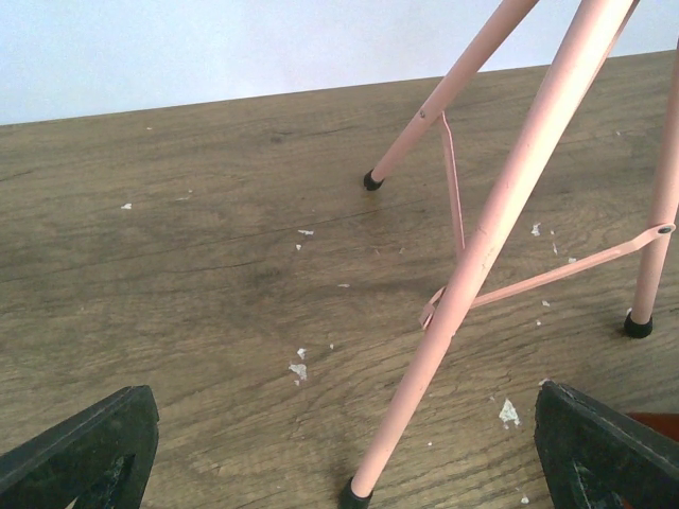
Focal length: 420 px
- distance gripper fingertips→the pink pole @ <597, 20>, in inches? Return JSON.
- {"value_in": 5.5}
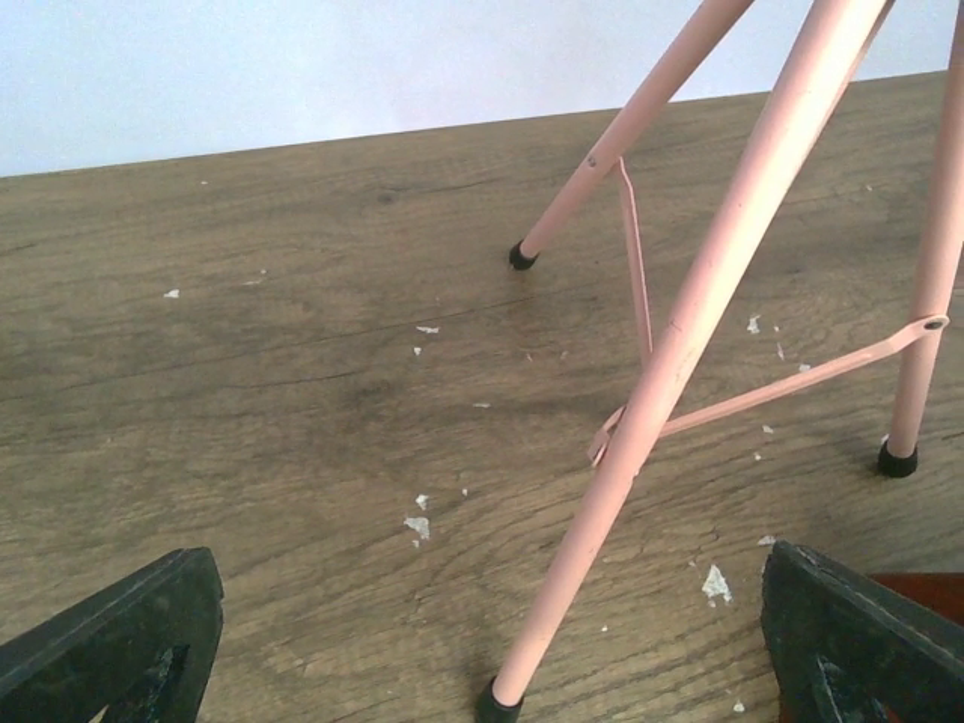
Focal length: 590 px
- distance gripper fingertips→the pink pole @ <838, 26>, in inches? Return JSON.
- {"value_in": 5.5}
